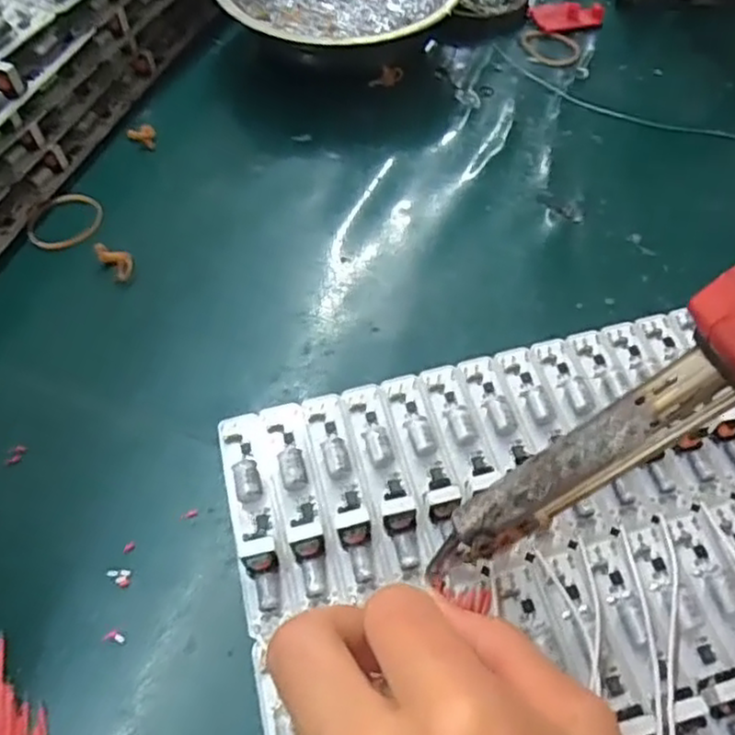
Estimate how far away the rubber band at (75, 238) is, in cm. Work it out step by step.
Edges: (28, 240), (101, 204)
Real size: about 3.6 cm
Apparent size = sqrt((101 - 28)^2 + (240 - 204)^2) = 81 px
Focal length: about 700 px
Depth = focal length * real size / apparent size = 700 * 3.6 / 81 = 31.1 cm
